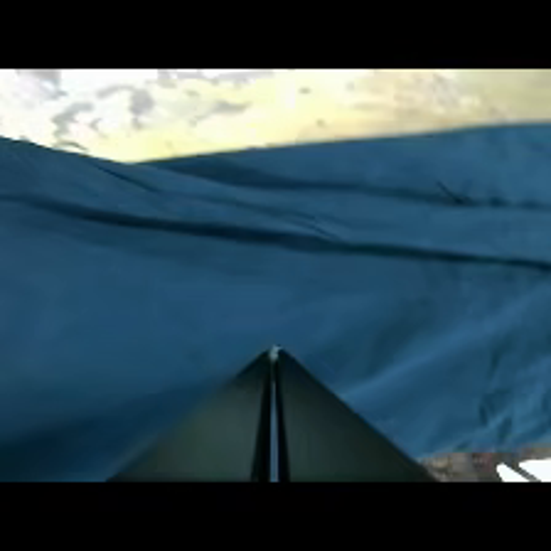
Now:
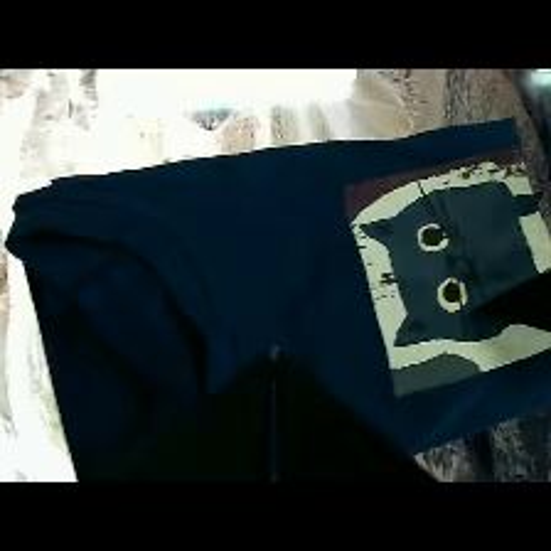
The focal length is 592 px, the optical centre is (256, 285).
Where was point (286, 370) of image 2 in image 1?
on the gripper
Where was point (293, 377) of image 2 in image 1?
on the gripper
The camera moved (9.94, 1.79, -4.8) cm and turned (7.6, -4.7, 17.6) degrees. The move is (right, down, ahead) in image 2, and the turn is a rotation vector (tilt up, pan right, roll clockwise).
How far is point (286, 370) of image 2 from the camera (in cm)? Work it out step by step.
Same point in image 1: it moves with the camera, so can't triangulate
Depth ≈ 15.6 cm
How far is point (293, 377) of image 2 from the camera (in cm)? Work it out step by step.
Same point in image 1: it moves with the camera, so can't triangulate
Depth ≈ 15.0 cm
